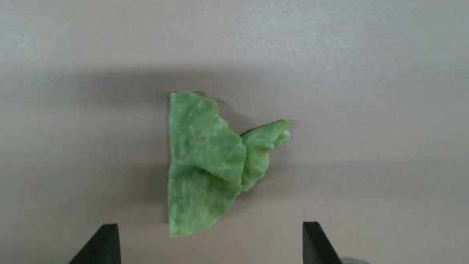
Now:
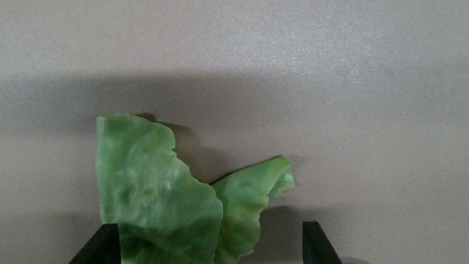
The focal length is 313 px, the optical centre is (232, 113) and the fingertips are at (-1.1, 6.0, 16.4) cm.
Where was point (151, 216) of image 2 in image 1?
[205, 152]
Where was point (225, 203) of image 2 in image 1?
[247, 147]
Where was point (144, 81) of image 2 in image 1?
[198, 72]
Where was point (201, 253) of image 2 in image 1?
[232, 175]
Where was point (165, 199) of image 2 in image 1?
[213, 142]
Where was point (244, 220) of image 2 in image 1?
[259, 157]
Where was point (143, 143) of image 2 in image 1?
[198, 109]
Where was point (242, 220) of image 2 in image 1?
[257, 156]
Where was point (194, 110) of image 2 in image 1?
[229, 89]
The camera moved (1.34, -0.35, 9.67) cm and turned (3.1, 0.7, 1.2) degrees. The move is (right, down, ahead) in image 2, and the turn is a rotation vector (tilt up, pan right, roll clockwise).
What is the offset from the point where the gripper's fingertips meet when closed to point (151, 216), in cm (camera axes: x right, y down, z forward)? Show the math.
Match in image 1: (205, 152)
Lens distortion: small
Without the rotation = (205, 152) rotated by (-3.1, -0.7, -1.2) degrees = (202, 170)
Shift in x = 202 - 151 = 51 px
Pixels from centre = 202 - 232 = -30 px
Depth = (focal length × move right - pixels from centre × move ahead) / shift = (313 × 1.34 - (-30) × 9.67) / 51 = (419.42 - (-290.1)) / 51 = 709.52 / 51 = 13.9 cm
Right of the camera = (x - centre x) × depth / focal length = (151 - 232) × 13.9 / 313 = -3.6 cm
Down from the camera = (y - centre y) × depth / focal length = (216 - 113) × 13.9 / 313 = 4.6 cm
From the fingertips = (right, down, depth) - fingertips = (-3.6, 4.6, 13.9) - (-1.1, 6.0, 16.4) = (-2.5, -1.4, -2.5) cm
Would closing now pinch that exact spot? maybe
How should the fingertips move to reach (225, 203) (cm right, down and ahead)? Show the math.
Match in image 1: (247, 147)
Lens distortion: small
Without the rotation = (247, 147) rotated by (-3.1, -0.7, -1.2) degrees = (244, 164)
Shift in y = 164 - 203 = -39 px
Pixels from centre = 164 - 113 = 51 px
Depth = (focal length × move down - pixels from centre × move ahead) / shift = (313 × (-0.35) - 51 × 9.67) / (-39) = (-109.55 - 493.17) / (-39) = -602.72 / (-39) = 15.5 cm
Right of the camera = (x - centre x) × depth / focal length = (225 - 232) × 15.5 / 313 = -0.3 cm
Down from the camera = (y - centre y) × depth / focal length = (203 - 113) × 15.5 / 313 = 4.5 cm
From the fingertips = (right, down, depth) - fingertips = (-0.3, 4.5, 15.5) - (-1.1, 6.0, 16.4) = (0.8, -1.5, -0.9) cm
Would closing now pinch that exact spot? maybe
